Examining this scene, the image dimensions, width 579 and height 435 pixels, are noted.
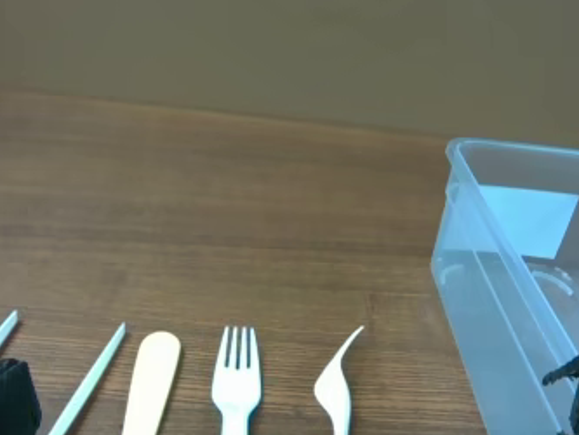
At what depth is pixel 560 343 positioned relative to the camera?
0.212 meters

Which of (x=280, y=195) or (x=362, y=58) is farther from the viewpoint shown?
(x=362, y=58)

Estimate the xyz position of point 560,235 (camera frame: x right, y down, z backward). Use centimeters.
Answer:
(20.6, 1.4, -42.2)

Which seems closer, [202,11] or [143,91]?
[202,11]

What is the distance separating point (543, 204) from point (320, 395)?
0.220m

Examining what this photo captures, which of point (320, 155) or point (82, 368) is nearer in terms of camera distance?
point (82, 368)

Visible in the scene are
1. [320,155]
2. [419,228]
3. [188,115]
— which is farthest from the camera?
[188,115]

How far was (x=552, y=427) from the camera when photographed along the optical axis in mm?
234

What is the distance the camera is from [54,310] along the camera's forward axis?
34.4cm

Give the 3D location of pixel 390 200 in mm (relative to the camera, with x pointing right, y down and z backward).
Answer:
(90, -15, -500)

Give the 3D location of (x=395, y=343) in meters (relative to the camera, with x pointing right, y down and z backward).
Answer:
(0.066, 0.078, -0.353)

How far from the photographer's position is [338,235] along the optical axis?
1.462 feet

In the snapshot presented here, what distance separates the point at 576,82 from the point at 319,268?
394 mm

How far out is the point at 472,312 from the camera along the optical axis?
336 millimetres

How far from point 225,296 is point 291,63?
30.7cm

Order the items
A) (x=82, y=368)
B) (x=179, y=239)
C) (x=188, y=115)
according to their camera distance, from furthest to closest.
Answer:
(x=188, y=115), (x=179, y=239), (x=82, y=368)

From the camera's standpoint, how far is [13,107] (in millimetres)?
568

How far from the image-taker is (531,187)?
397mm

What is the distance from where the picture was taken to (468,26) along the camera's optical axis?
56.5cm

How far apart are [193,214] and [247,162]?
102 millimetres

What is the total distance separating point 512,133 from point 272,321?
1.356ft

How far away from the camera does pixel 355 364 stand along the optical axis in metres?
0.335

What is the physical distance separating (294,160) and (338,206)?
8.5 centimetres
